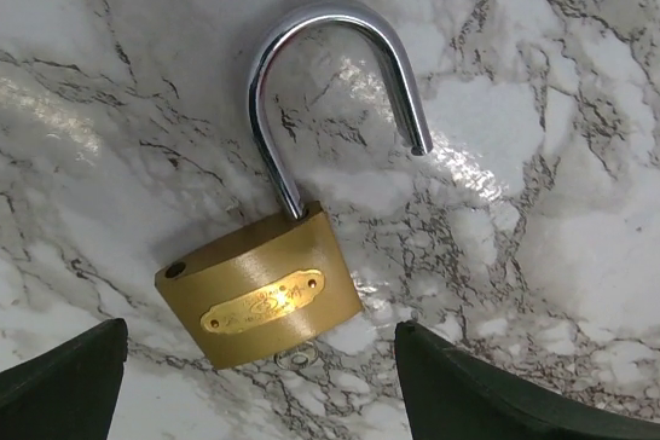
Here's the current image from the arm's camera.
**In which lateral direction, left or right, does the shackle at [347, 15] sit relative to the gripper? Return JSON.**
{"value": "right"}

**Left/right offset of the brass padlock at [265, 288] with respect to the end effector (m)? Return JSON. Use signs: + is left.**
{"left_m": -0.001}

**How far must the end effector move forward until its tips are level with the shackle at [347, 15] (m)? Return JSON.**
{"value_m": 0.067}

